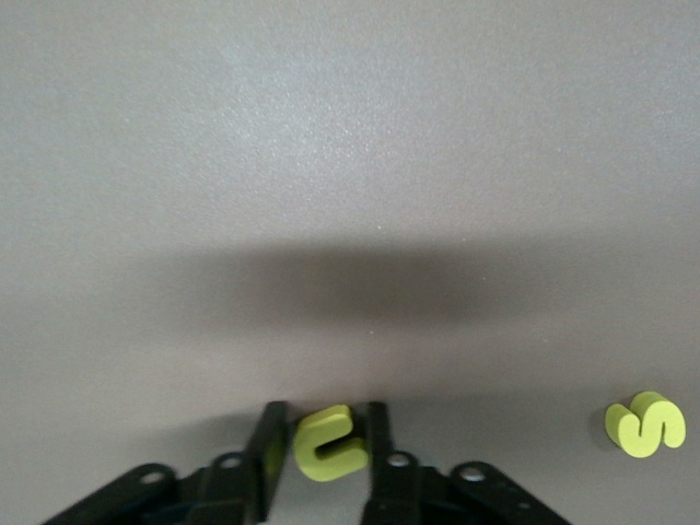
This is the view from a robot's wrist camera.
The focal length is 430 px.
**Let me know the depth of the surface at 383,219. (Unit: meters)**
Maybe 0.145 meters.

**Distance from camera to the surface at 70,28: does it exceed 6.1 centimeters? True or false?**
True.

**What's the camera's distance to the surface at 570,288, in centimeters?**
Its depth is about 15.0 centimeters.

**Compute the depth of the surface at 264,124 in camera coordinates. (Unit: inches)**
The surface at 264,124 sits about 5.5 inches away.

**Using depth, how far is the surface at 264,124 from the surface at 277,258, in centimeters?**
About 4.5 centimeters, straight-line.

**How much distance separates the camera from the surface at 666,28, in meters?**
Roughly 0.138 meters from the viewpoint.

